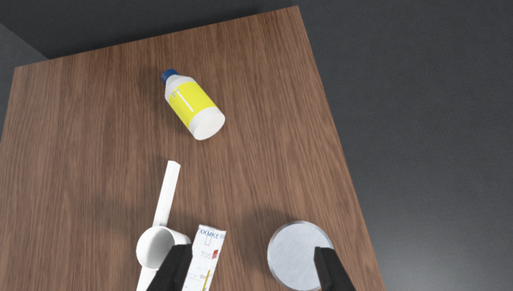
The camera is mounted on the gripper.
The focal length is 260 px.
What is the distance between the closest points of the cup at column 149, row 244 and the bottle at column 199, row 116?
~13.7 cm

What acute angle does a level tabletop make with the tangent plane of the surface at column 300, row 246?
~0°

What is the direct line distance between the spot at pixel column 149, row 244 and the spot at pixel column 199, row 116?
~18.3 cm

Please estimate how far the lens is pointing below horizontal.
~70°

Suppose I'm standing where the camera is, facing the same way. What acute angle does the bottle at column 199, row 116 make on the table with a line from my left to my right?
~52°

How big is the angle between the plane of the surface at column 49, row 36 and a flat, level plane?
~90°

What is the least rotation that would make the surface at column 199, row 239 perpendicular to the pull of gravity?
~0°

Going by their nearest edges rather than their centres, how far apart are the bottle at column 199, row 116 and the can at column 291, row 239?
~18.2 cm

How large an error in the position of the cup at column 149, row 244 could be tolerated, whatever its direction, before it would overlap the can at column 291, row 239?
~10.8 cm

